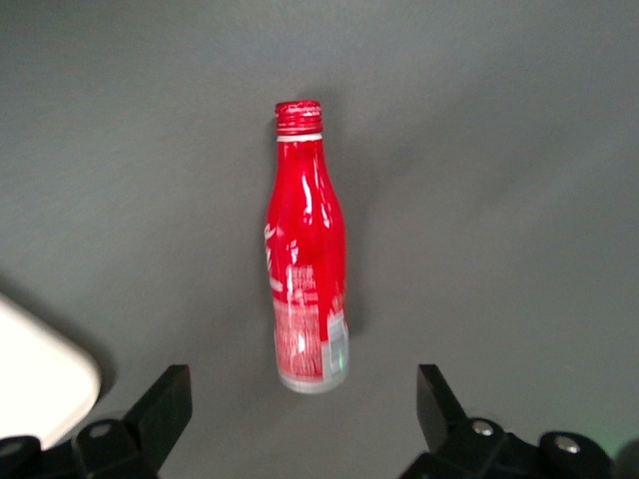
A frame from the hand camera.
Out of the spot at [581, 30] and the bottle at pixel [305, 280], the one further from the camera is the spot at [581, 30].
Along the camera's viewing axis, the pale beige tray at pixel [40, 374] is 0.26 meters out.
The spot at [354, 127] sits 0.26 meters from the camera.
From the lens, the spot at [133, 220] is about 0.25 meters away.
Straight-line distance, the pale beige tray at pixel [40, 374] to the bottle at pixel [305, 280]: 0.20 meters.
